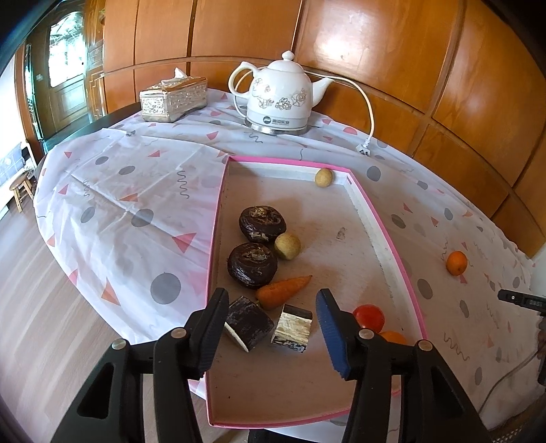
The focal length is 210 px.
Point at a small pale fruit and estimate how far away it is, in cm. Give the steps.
Position in the image: (287, 243)
Opposite edges: (278, 236), (297, 255)
Apparent size = sqrt((297 - 278)^2 + (255 - 236)^2) = 27 px
True size ≈ 2.5 cm
Distance = focal length * true size / apparent size = 210 * 2.5 / 27 = 19.4 cm
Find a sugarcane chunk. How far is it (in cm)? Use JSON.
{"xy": [292, 331], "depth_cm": 13.4}
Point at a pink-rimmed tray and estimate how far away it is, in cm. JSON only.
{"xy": [270, 386], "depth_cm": 12.8}
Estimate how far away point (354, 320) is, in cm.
8.4
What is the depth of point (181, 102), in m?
0.416
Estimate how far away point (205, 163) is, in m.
0.303
